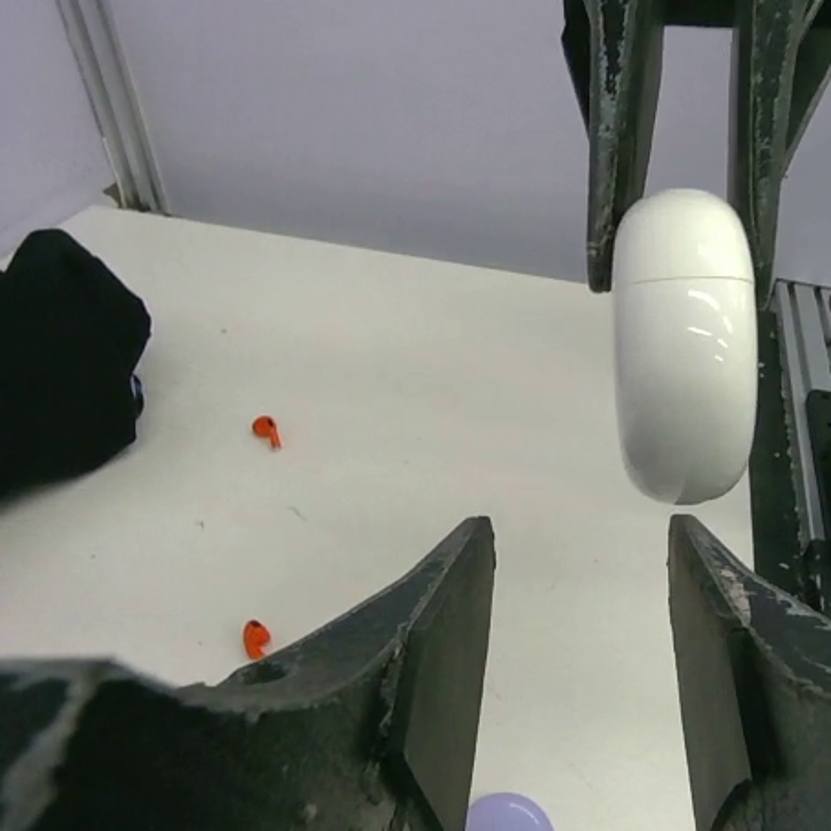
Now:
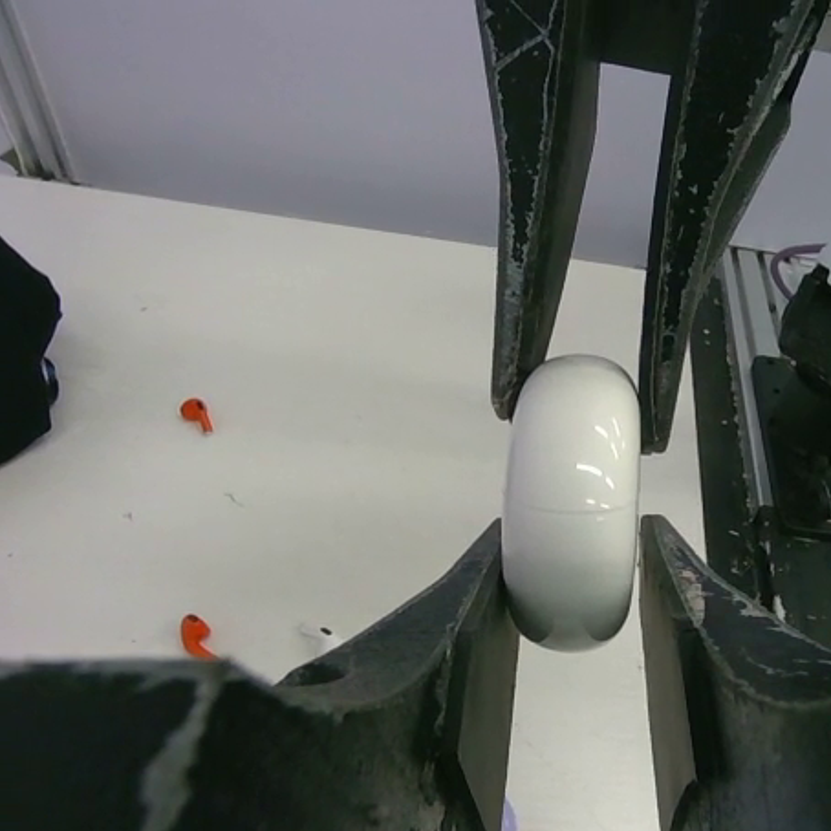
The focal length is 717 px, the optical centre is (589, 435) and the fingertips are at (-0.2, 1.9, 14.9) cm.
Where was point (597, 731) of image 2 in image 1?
[639, 756]
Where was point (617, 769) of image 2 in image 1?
[661, 796]
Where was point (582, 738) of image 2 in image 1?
[624, 763]
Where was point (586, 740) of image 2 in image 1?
[628, 765]
